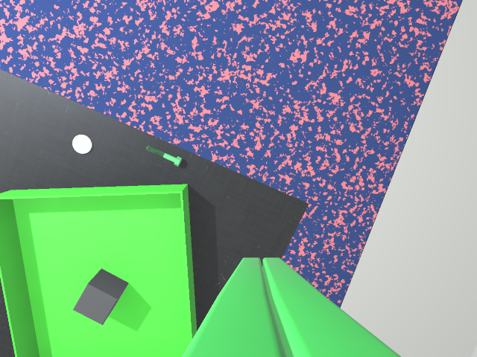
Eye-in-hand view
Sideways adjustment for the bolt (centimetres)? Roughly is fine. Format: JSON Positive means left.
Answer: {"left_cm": 9}
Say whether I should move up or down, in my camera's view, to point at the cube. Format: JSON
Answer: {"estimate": "down"}
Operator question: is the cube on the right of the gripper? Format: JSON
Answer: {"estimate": false}
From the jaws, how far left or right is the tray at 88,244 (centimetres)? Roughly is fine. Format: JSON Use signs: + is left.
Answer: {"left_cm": 19}
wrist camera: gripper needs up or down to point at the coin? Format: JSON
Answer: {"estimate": "up"}
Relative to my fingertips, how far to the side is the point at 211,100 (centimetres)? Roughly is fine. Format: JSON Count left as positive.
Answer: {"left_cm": 4}
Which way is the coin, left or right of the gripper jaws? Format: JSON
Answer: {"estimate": "left"}
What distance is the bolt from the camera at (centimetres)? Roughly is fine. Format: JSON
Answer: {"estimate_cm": 35}
